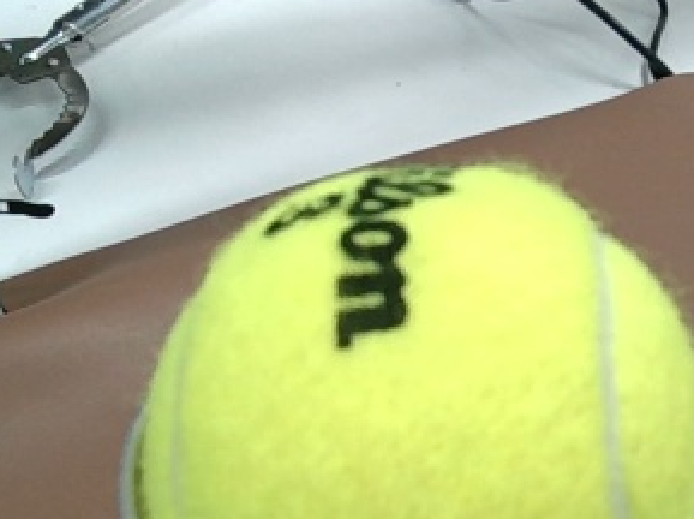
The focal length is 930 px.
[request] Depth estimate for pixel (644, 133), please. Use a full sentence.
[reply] Along the camera's viewing axis, pixel (644, 133) is 56.8 cm out.
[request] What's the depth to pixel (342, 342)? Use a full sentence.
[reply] Looking through the camera, pixel (342, 342) is about 9.3 cm away.
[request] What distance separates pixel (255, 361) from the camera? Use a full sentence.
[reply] From where the picture was taken, pixel (255, 361) is about 9.4 cm away.
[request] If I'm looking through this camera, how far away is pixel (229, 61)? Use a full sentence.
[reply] Pixel (229, 61) lies at roughly 64.0 cm from the camera.
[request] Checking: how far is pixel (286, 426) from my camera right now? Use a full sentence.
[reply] The camera is separated from pixel (286, 426) by 9.1 cm.
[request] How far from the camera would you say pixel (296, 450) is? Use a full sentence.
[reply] The estimated depth of pixel (296, 450) from the camera is 9.0 cm.
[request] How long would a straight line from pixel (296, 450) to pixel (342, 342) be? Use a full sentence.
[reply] The straight-line distance between pixel (296, 450) and pixel (342, 342) is 1.1 cm.
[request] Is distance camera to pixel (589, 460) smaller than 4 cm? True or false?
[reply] False.
